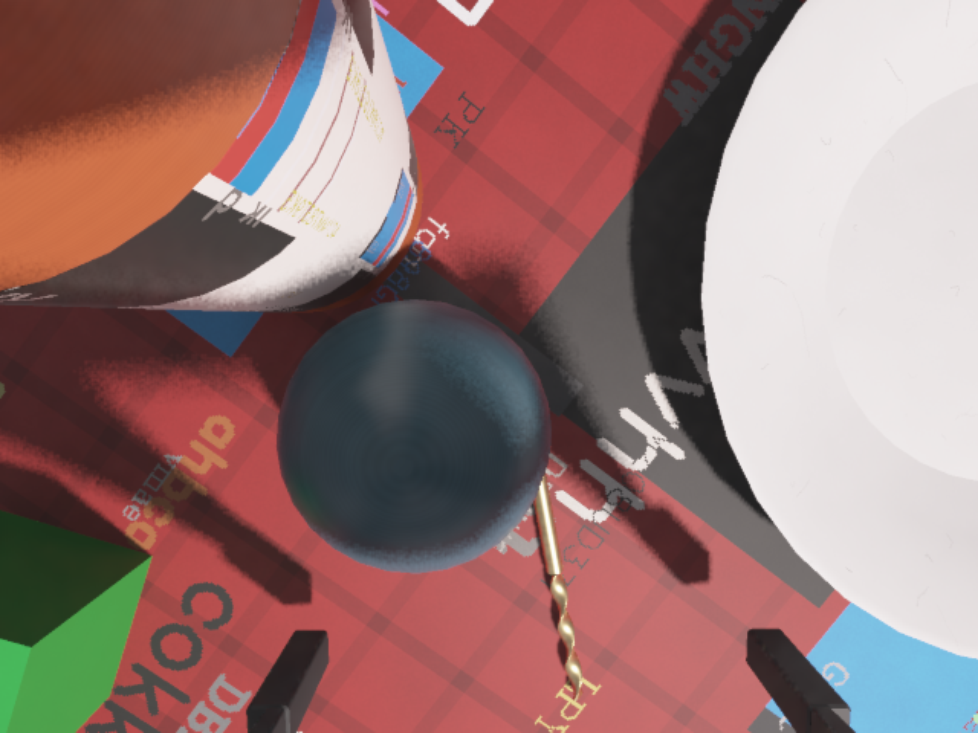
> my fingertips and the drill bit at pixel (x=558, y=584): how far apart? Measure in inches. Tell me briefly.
Measured at the fingertips, my distance to the drill bit at pixel (x=558, y=584) is 0.7 inches.
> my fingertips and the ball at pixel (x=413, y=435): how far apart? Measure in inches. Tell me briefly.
Measured at the fingertips, my distance to the ball at pixel (x=413, y=435) is 3.0 inches.
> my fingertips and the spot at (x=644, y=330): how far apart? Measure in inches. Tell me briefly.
Measured at the fingertips, my distance to the spot at (x=644, y=330) is 3.3 inches.
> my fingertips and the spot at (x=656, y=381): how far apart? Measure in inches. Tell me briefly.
Measured at the fingertips, my distance to the spot at (x=656, y=381) is 2.9 inches.
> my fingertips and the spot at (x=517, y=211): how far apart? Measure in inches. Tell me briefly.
Measured at the fingertips, my distance to the spot at (x=517, y=211) is 4.3 inches.
